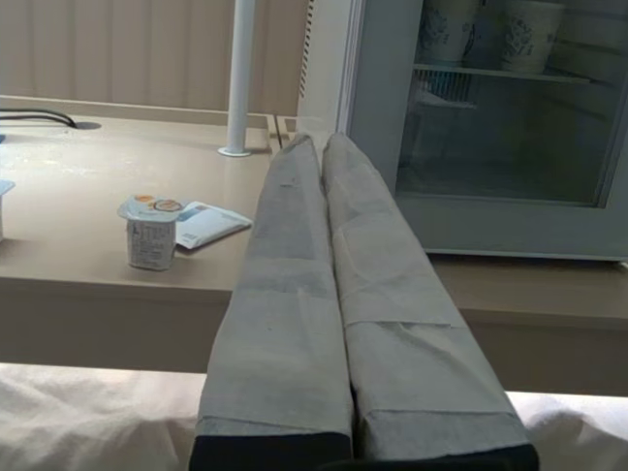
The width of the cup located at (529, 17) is 6.2 cm.
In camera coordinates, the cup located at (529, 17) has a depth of 78.8 cm.
